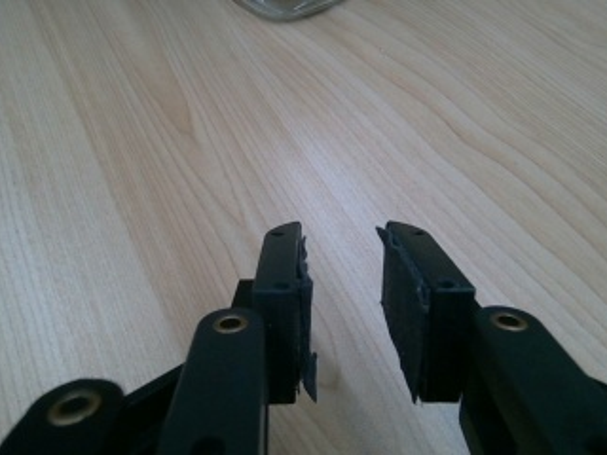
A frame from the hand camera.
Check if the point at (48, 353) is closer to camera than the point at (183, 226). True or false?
true
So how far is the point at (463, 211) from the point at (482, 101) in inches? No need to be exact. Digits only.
3
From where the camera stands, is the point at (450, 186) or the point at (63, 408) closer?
point at (63, 408)
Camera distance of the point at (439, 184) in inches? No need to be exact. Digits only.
7
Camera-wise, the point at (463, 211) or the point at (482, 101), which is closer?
point at (463, 211)
